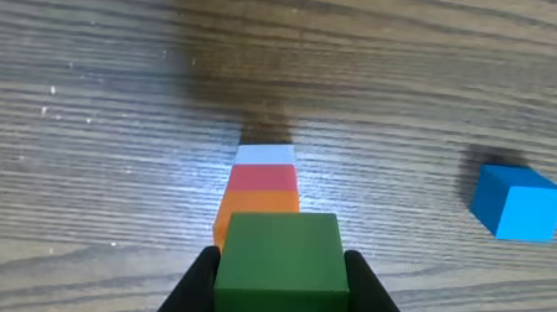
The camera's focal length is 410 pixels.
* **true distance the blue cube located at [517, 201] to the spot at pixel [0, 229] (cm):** 24
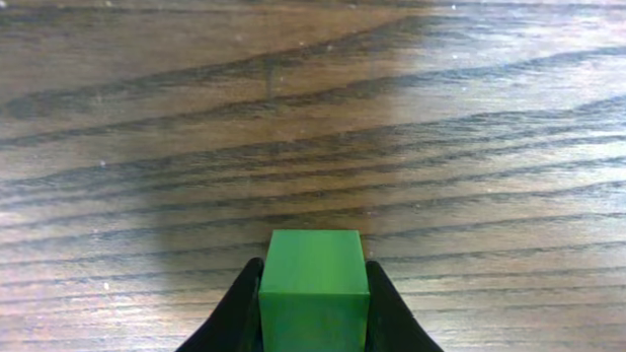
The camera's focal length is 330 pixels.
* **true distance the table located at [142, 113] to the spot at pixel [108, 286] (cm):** 6
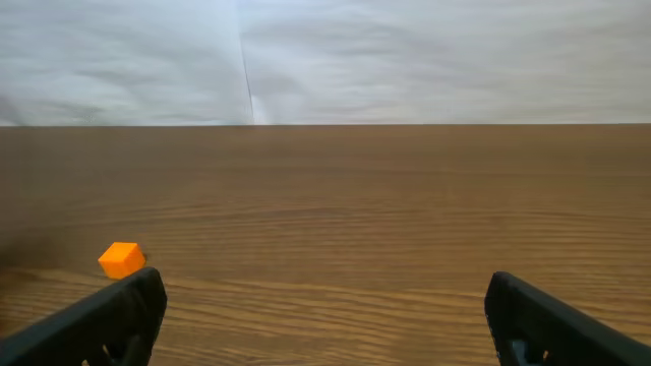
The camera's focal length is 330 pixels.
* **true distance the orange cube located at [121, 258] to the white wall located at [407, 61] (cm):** 50
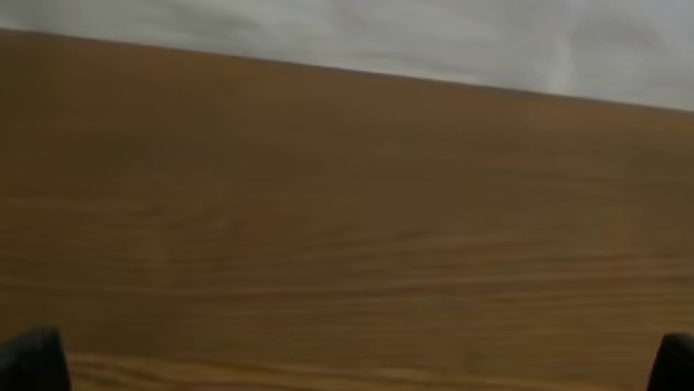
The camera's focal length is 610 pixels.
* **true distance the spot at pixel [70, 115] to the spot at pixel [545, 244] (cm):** 38
